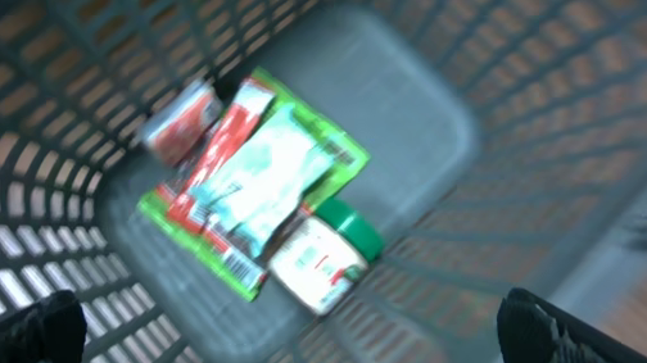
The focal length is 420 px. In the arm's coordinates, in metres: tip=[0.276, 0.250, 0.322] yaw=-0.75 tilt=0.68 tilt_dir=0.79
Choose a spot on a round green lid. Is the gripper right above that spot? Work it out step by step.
Round green lid: pixel (339, 216)
Spot straight below the gripper: (284, 276)
Offset right in the picture ≈ 0.045 m
Offset up in the picture ≈ 0.049 m
Picture right, in the arm's axes = (cos(yaw), sin(yaw)) = (cos(-0.75), sin(-0.75)) = (0.732, -0.682)
Picture up, in the arm's axes = (-sin(yaw), cos(yaw)) = (0.682, 0.732)
Move = offset right × picture right + offset up × picture up = 0.045 × (0.732, -0.682) + 0.049 × (0.682, 0.732) = (0.066, 0.005) m
Target = tip + move = (0.276, 0.250) + (0.066, 0.005) = (0.342, 0.255) m
Distance to move = √(0.066² + 0.005²) = 0.066 m
Lined up (within 0.02 m)? 0.066 ≥ 0.02, so no
